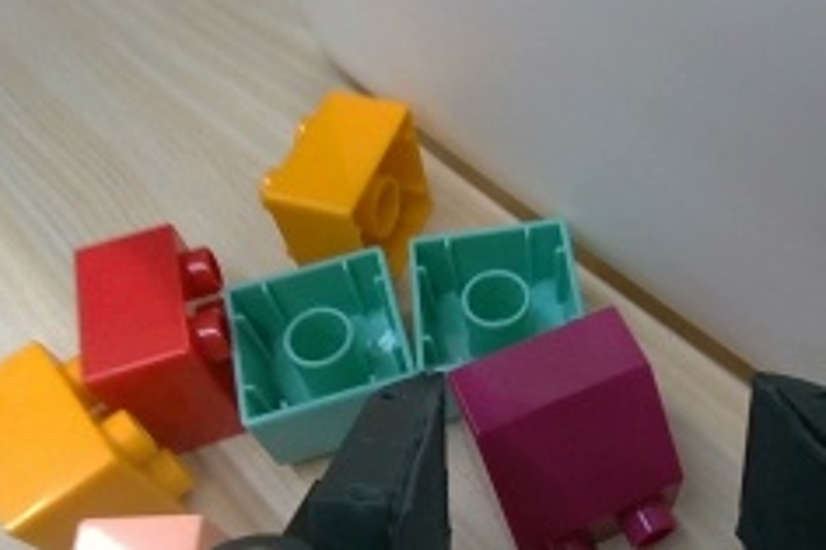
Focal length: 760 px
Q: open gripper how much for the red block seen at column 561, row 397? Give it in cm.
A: That'd be about 3.0 cm.
